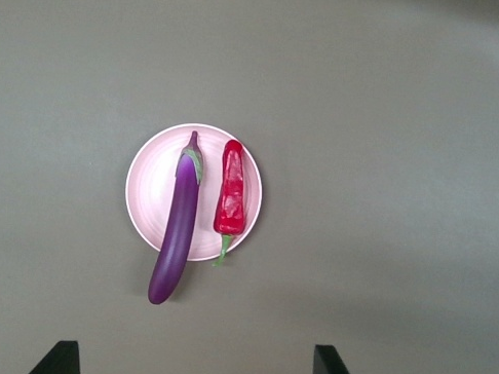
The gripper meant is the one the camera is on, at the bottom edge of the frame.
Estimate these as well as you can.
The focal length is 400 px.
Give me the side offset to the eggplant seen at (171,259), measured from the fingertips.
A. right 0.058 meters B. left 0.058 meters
B.
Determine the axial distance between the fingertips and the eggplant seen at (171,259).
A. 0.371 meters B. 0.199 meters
A.
